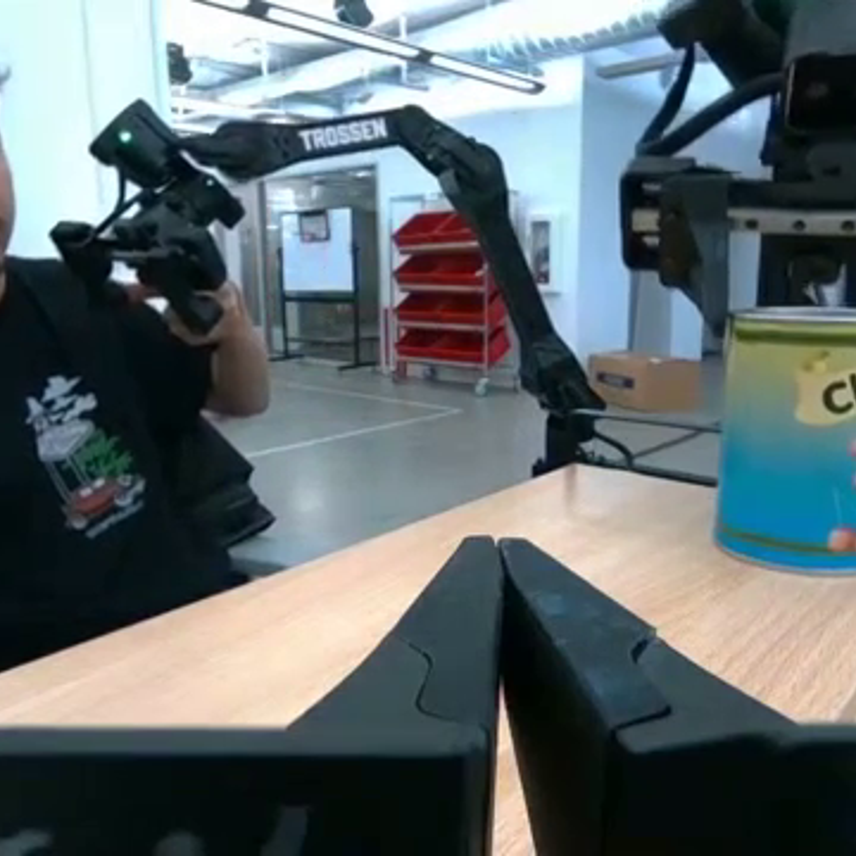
[request] How far forward along the tool axis does the yellow-and-blue can at (819, 441) sit relative to the gripper's fingertips?
[reply] 16.4 cm
[request] left or right to line up w/ the yellow-and-blue can at (819, 441)?
[reply] right
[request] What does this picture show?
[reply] A black gripper points over a wooden tabletop with a yellow-and-blue can on it, while a person in a black T-shirt holds the end of a black robot arm in a workshop-like room.
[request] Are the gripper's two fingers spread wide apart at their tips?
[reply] No, they are nearly touching.
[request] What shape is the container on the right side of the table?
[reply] Cylindrical
